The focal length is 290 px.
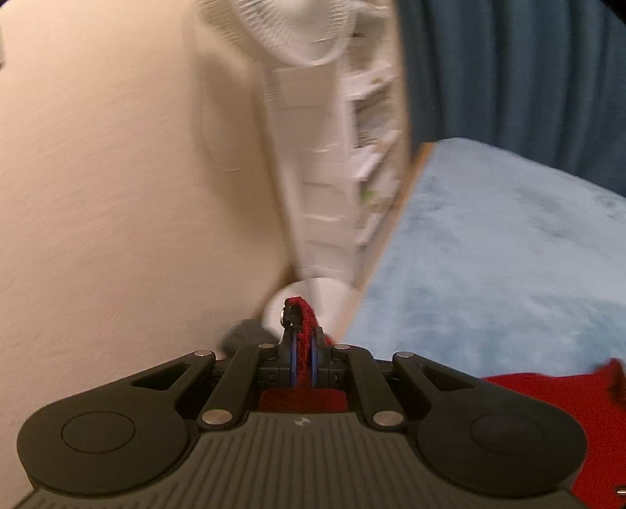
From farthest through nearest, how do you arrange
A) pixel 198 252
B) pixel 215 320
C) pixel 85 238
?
pixel 215 320 > pixel 198 252 > pixel 85 238

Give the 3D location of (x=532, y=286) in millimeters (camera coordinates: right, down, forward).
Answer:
(460, 48, 467)

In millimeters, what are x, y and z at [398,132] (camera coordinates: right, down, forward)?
(365, -514, 1035)

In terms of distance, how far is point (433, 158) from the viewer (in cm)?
86.1

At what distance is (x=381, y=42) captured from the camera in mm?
808

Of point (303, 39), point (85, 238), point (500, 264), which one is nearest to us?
point (303, 39)

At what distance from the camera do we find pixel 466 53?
0.689 m

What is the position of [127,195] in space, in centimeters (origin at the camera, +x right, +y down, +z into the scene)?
(-34.1, -12.9, 47.6)

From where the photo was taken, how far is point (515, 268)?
50.8cm

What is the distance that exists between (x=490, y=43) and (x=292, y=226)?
905 mm

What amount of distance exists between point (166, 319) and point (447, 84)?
115.1 cm

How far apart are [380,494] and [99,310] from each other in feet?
2.017

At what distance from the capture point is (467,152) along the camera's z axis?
0.875 m

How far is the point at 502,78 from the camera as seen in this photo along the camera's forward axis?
0.687 m

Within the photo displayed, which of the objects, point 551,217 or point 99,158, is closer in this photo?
point 99,158

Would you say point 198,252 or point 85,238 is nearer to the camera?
point 85,238

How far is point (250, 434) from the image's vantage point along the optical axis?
0.055 metres

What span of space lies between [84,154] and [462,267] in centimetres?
73.6

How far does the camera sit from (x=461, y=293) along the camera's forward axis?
0.485m

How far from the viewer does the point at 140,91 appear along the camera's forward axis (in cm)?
41.5

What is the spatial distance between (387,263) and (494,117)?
0.772 m

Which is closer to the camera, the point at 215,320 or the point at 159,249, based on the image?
the point at 159,249

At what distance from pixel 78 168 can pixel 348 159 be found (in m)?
0.624
